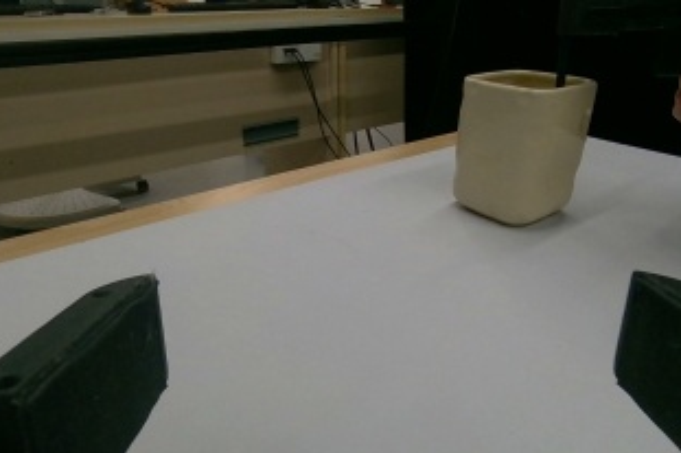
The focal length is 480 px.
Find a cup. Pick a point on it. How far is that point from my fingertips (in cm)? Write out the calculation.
Where the fingertips would meet: at (380, 294), depth ≈ 11.4 cm
Cup: at (524, 117), depth ≈ 33.9 cm
Forward = object depth - fingertip depth = 33.9 - 11.4 = 22.5 cm
Right of the fingertips ≈ 12.2 cm
Down from the fingertips ≈ -11.2 cm
Total distance = √(forward² + right² + down²) = √(22.5² + 12.2² + (-11.2)²) = 27.9 cm
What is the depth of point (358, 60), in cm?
159.8
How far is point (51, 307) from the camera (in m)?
0.292
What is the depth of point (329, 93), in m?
1.616
